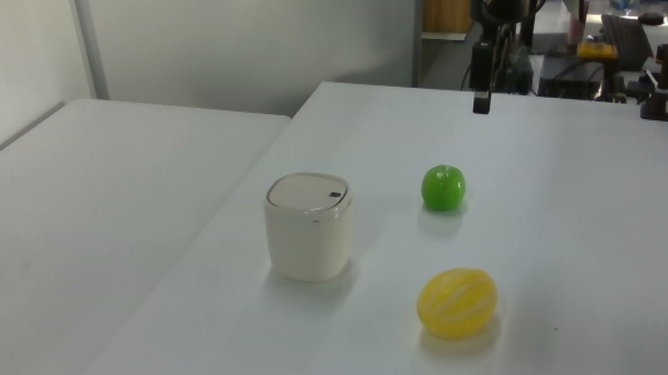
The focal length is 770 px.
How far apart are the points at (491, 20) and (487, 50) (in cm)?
4.1
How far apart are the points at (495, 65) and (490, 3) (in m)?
0.08
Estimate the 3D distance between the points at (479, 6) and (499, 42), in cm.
5.2
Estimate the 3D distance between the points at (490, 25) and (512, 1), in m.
0.04
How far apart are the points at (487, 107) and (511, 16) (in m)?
0.12
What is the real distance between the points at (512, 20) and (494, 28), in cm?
2.4
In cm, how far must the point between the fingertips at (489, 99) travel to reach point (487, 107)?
4.6
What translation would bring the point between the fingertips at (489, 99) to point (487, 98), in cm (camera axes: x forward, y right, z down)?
-4.7, -1.4, 1.0
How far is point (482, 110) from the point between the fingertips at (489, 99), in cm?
5.0
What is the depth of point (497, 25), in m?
0.97
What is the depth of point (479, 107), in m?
1.03
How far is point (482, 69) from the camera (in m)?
0.98
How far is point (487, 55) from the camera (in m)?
0.96
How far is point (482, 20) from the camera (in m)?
0.97
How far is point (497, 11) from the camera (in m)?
0.96
